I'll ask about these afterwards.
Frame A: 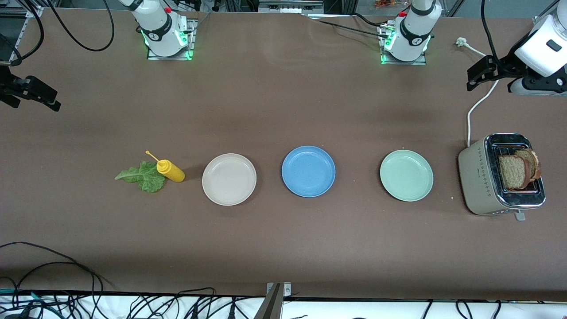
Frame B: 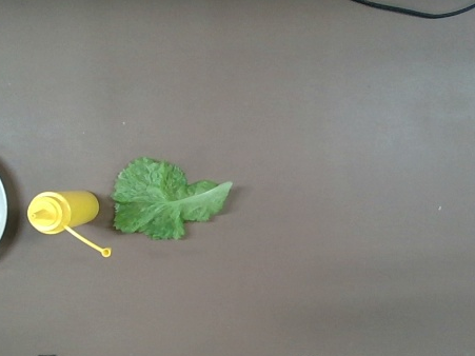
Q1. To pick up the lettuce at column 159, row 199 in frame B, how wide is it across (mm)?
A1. 142 mm

